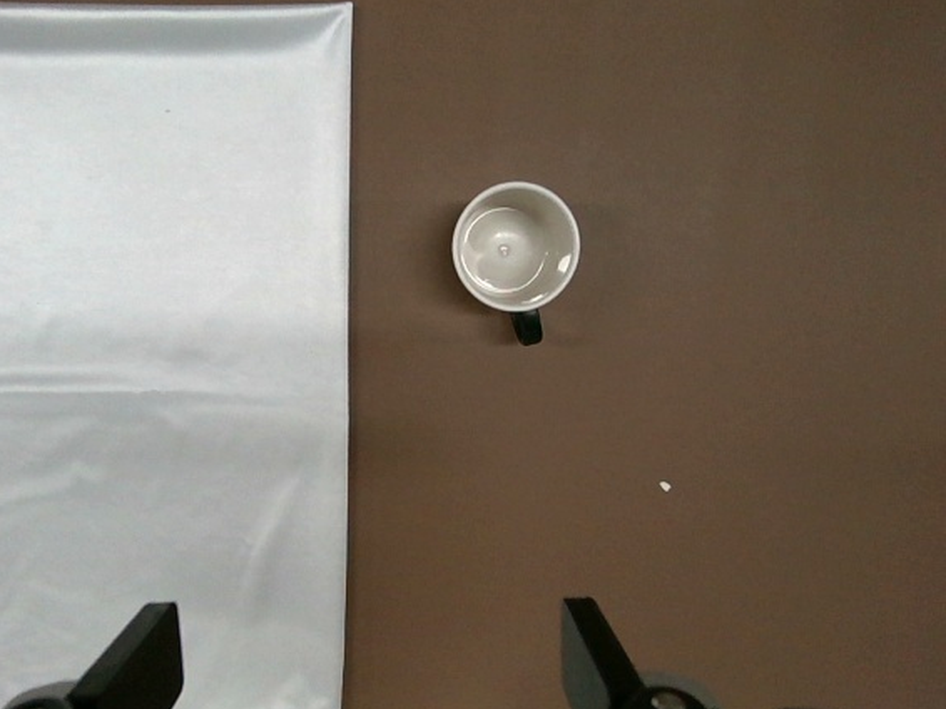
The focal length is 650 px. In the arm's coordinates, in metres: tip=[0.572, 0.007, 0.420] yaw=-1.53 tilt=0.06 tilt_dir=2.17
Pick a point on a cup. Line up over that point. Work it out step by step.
Cup: at (517, 233)
Going straight down, the gripper lands at: (422, 371)
Offset right in the picture ≈ 0.084 m
Offset up in the picture ≈ 0.120 m
Picture right, in the arm's axes = (cos(yaw), sin(yaw)) = (cos(-1.53), sin(-1.53)) = (0.041, -0.999)
Picture up, in the arm's axes = (-sin(yaw), cos(yaw)) = (0.999, 0.041)
Move = offset right × picture right + offset up × picture up = 0.084 × (0.041, -0.999) + 0.120 × (0.999, 0.041) = (0.123, -0.079) m
New position = tip + move = (0.572, 0.007) + (0.123, -0.079) = (0.695, -0.072) m
Length of the move = √(0.123² + (-0.079)²) = 0.146 m
Lined up before the move (within 0.02 m)? 0.146 ≥ 0.02, so no
